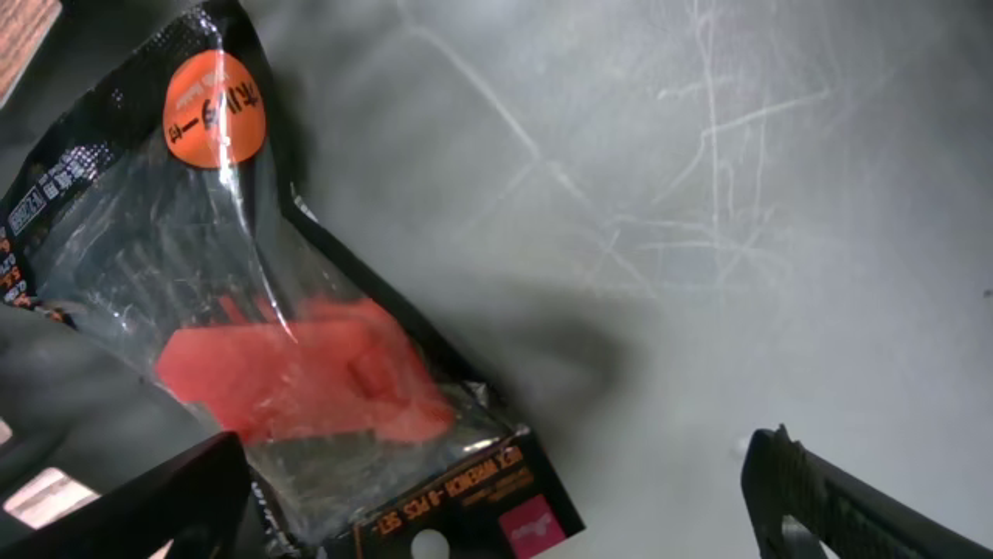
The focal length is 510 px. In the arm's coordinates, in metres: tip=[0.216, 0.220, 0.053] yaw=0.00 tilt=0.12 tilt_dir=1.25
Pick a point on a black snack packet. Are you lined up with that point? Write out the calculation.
Black snack packet: at (166, 250)
Where the gripper would land: (488, 362)
Offset right in the picture ≈ -0.059 m
Offset up in the picture ≈ 0.038 m
Picture right, in the arm's axes = (cos(yaw), sin(yaw)) = (cos(0.00), sin(0.00)) = (1.000, 0.000)
Picture up, in the arm's axes = (-sin(yaw), cos(yaw)) = (0.000, 1.000)
Move = offset right × picture right + offset up × picture up = -0.059 × (1.000, 0.000) + 0.038 × (0.000, 1.000) = (-0.059, 0.038) m
Target = tip + move = (0.216, 0.220) + (-0.059, 0.038) = (0.157, 0.258) m
Distance to move = √((-0.059)² + 0.038²) = 0.070 m
Lined up (within 0.02 m)? 0.070 ≥ 0.02, so no
